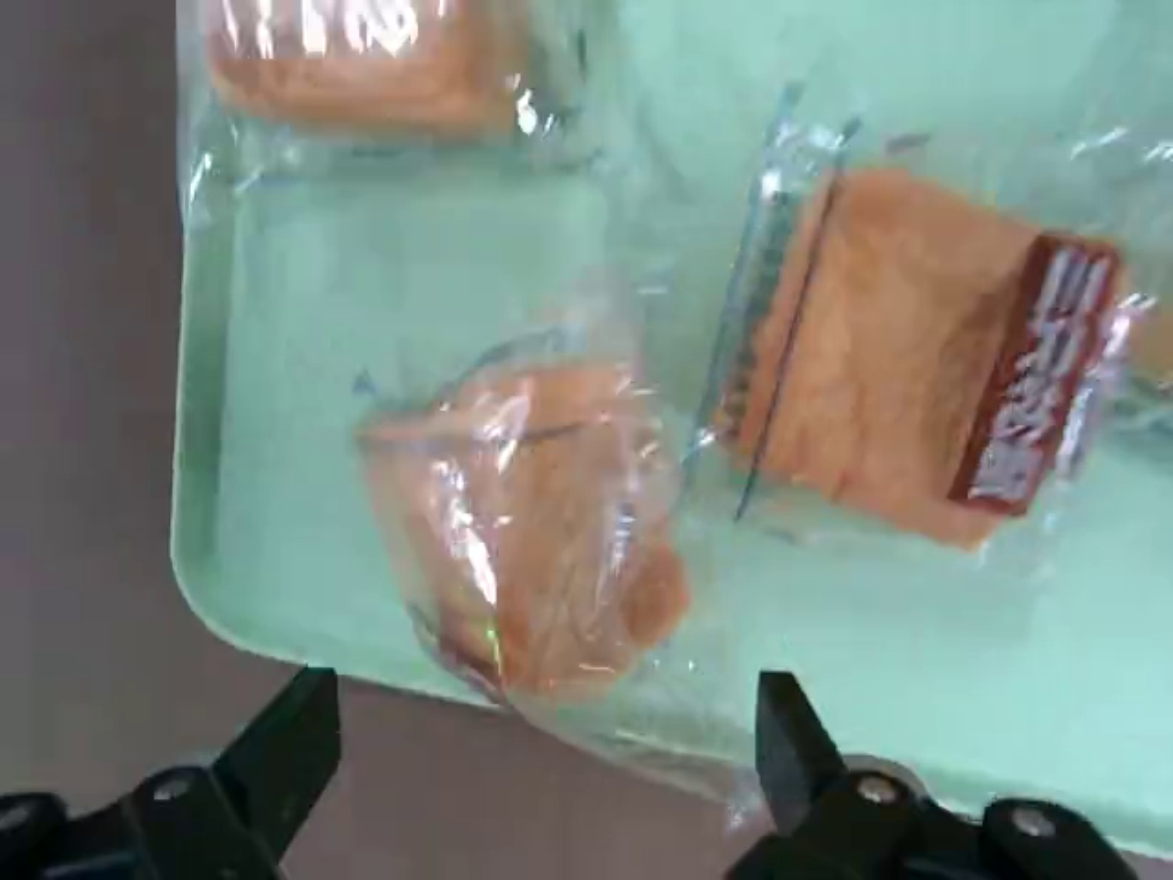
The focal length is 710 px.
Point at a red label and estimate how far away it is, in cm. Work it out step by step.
Location: (1069, 275)
Edges: (996, 512), (1085, 241)
Size in the image = √((1085 - 996)² + (512 - 241)²) = 285 px
Actual size ≈ 6.2 cm
Distance from the camera = focal length × actual size / size in the image = 710 × 6.2 / 285 = 15.4 cm
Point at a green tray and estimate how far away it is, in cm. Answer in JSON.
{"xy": [1003, 688], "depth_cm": 22.6}
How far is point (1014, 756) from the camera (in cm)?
23.1
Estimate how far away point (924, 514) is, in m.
0.170
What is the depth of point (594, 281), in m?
0.215
